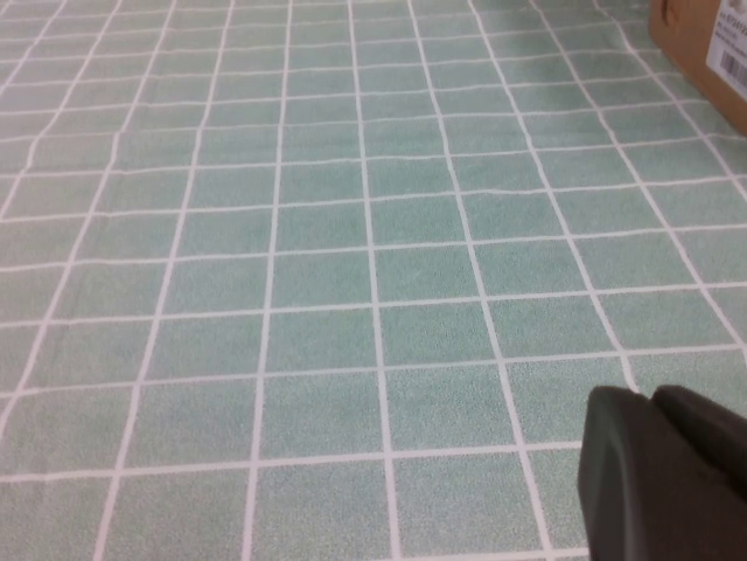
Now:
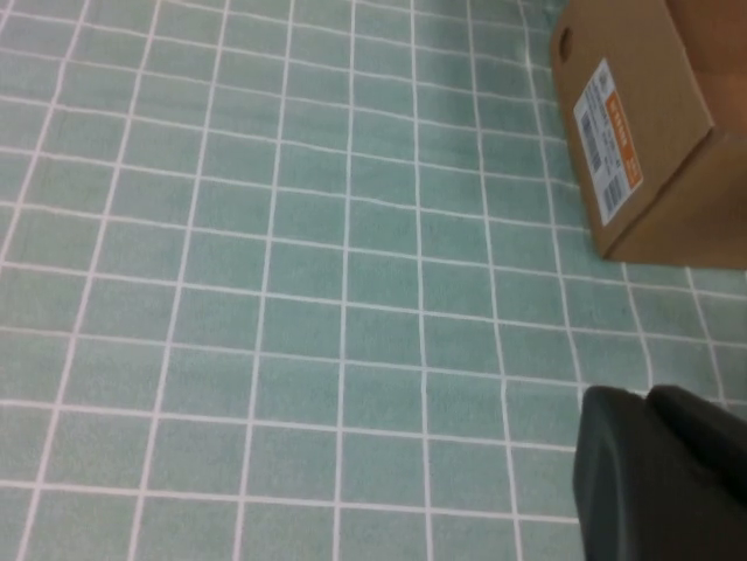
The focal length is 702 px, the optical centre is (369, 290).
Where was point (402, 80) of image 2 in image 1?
[490, 86]
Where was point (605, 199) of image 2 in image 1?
out of view
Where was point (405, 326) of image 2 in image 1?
[575, 310]
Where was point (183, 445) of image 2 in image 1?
[297, 498]
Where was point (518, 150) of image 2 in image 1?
[653, 118]
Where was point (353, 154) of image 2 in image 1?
[452, 156]
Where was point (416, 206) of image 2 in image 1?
[545, 188]
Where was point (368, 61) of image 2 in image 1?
[447, 80]
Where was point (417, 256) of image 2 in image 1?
[564, 235]
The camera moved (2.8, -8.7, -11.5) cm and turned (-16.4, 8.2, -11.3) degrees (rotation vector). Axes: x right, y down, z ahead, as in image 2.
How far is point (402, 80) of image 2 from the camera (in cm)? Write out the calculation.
Match in image 1: (490, 86)
Lens distortion: small
Without the rotation = (490, 86) rotated by (16.4, -8.2, 11.3) degrees = (460, -128)
Disparity in y = -128 - 80 = -208 px
Pixels from centre = -128 - 290 = -418 px
Depth = (focal length × move down - pixels from centre × move ahead) / disparity = (702 × (-8.7) - (-418) × (-11.5)) / (-208) = (-6107.4 - 4807) / (-208) = -10914.4 / (-208) = 52.5 cm
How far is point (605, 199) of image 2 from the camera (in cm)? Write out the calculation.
Match in image 1: out of view, so can't triangulate
Estimated depth ≈ 46.7 cm
